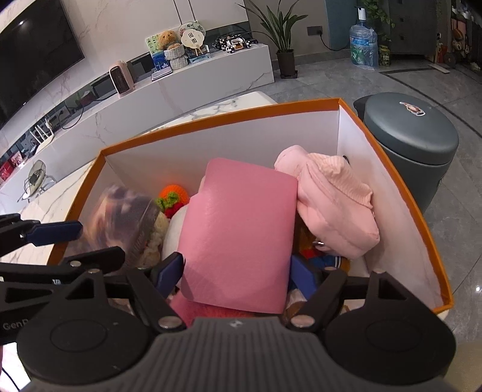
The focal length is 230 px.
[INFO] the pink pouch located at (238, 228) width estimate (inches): 2.7
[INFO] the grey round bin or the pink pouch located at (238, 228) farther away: grey round bin
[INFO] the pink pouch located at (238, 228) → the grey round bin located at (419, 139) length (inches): 16.0
